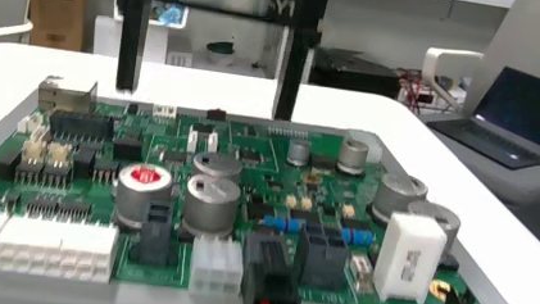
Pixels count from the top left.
To pick up the white relay block @ x=408, y=259, how wide is it across? Use m. Return JSON. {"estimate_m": 0.016}
How long is it, the white relay block @ x=408, y=259? Use m. Return JSON. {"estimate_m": 0.024}
Need depth of the white relay block @ x=408, y=259 from the camera. Use m. Return JSON. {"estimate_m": 0.139}
